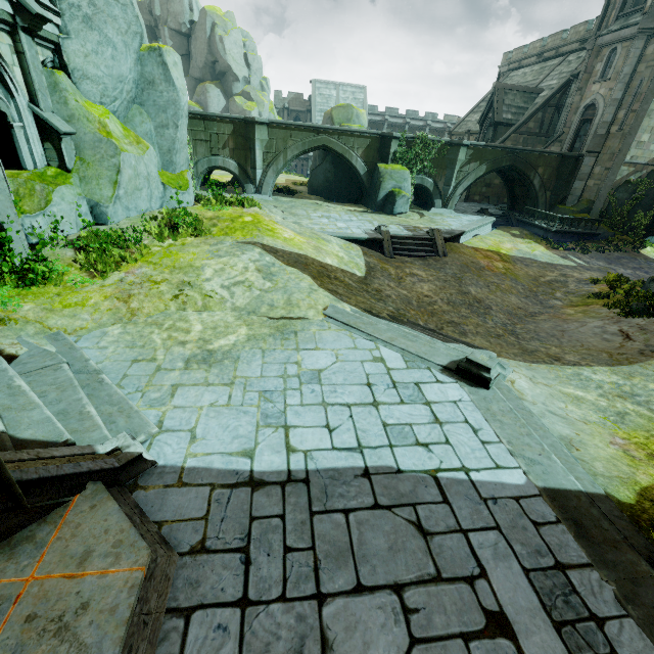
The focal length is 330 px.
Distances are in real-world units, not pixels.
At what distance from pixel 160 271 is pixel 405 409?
282 inches

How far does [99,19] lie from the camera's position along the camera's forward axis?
33.1 ft

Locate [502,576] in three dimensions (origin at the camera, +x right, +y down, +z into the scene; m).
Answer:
(1.86, 2.65, 3.47)

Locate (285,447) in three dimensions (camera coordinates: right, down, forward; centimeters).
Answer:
(-59, 172, 470)

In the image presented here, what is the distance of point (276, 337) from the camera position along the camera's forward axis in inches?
286

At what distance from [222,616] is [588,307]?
54.0ft

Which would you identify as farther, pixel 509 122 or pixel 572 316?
pixel 509 122

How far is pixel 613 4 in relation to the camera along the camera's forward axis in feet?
78.1

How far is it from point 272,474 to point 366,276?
10262 mm

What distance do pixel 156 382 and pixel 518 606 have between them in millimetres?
5693

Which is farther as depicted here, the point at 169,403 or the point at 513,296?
the point at 513,296

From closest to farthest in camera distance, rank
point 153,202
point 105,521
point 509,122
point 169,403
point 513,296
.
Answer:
1. point 105,521
2. point 169,403
3. point 153,202
4. point 513,296
5. point 509,122

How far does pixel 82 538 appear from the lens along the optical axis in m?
3.17

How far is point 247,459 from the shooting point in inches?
176

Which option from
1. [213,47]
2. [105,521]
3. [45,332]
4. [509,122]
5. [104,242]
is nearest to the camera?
[105,521]

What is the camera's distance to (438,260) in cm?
1667

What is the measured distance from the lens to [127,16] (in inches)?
420

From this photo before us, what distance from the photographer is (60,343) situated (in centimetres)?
623

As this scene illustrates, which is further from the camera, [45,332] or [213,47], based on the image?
[213,47]

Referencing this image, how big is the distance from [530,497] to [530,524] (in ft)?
1.42

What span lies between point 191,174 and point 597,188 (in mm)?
29393

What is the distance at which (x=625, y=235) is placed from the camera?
24.9 m

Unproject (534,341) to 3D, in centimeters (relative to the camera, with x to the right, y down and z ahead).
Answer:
(683, 49, 1073)
